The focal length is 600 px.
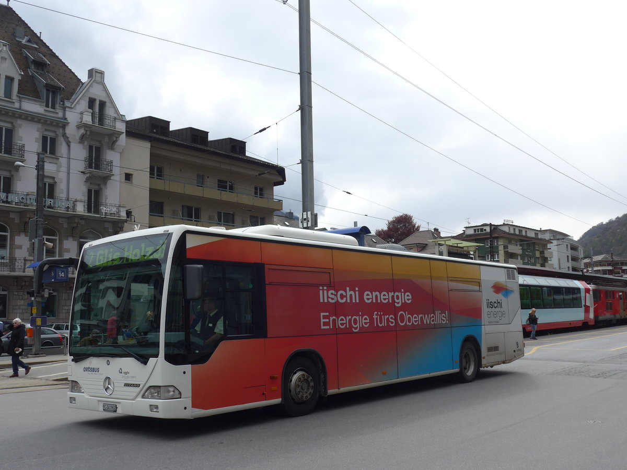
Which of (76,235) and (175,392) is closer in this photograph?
(175,392)

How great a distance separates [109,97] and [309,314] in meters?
37.8

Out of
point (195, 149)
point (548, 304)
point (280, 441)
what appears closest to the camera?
point (280, 441)

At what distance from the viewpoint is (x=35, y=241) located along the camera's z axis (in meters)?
26.1

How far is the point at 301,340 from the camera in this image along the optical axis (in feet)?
32.5

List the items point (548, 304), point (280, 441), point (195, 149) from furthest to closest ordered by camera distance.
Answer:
point (195, 149) > point (548, 304) > point (280, 441)

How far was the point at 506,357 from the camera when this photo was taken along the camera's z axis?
1602cm

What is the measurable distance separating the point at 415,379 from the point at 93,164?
34.2m

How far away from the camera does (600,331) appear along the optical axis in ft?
128

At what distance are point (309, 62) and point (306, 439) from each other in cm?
1355

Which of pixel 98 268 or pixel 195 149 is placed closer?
pixel 98 268

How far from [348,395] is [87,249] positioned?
613 cm

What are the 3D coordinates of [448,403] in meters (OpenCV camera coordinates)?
(2.49, 3.11, 11.04)

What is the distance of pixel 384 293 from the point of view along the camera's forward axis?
12.0 meters

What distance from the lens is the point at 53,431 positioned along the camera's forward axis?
340 inches

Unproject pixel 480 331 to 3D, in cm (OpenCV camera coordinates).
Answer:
(417, 241, 1497)

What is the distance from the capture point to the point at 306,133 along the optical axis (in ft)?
60.0

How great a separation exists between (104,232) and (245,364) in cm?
3529

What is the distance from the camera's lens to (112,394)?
8.38 m

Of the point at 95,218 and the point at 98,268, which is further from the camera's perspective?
the point at 95,218

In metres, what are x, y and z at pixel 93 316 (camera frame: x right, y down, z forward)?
(-3.26, 1.20, 8.87)

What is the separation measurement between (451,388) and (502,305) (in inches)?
151

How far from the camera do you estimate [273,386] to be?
9.27 metres
